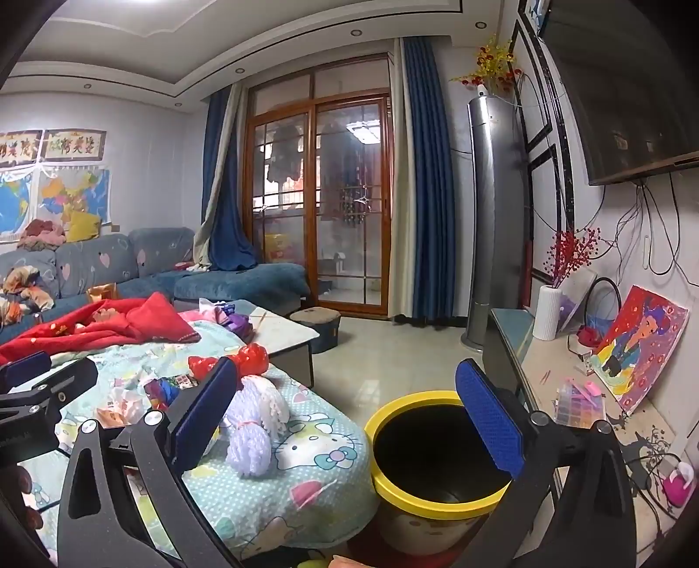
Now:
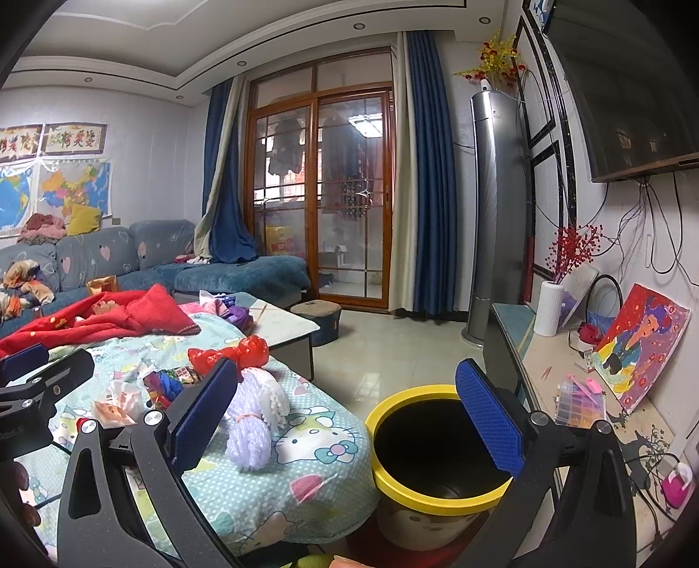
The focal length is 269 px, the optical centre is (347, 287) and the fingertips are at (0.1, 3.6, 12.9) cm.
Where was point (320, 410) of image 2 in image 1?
[319, 417]
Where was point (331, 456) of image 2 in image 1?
[331, 462]
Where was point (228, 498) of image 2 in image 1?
[229, 503]
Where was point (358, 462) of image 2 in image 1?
[357, 468]
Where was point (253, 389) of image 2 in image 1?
[252, 397]
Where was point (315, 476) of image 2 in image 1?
[315, 482]
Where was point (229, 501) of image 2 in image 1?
[230, 507]
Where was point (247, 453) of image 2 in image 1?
[247, 459]
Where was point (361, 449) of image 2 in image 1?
[360, 455]
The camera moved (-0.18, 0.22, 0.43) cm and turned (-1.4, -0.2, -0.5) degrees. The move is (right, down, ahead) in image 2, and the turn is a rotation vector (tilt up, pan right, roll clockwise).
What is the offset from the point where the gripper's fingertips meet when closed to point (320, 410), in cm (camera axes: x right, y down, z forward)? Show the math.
Same point in image 1: (319, 417)
Lens distortion: small
Corrected for the turn = (319, 417) rotated by (1.4, 0.2, 0.5) degrees = (319, 409)
Parallax in x = 319 - 320 = -1 px, too small to triangulate
Estimated depth ~ 33.1 cm
Right of the camera ~ -3.6 cm
Down from the camera ~ 16.5 cm
Offset = (right, down, depth) - fingertips = (-3.6, 16.5, 33.1) - (0.1, 3.6, 12.9) = (-3.7, 12.9, 20.2) cm
If I closed now, would that point be between the fingertips? no
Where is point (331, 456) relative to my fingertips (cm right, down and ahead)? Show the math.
Same point in image 1: (331, 462)
Lens distortion: too large to triangulate
Estimated depth ~ 24.9 cm
Right of the camera ~ -1.7 cm
Down from the camera ~ 18.3 cm
Offset = (right, down, depth) - fingertips = (-1.7, 18.3, 24.9) - (0.1, 3.6, 12.9) = (-1.8, 14.7, 12.0) cm
If I closed now, would that point be between the fingertips? no
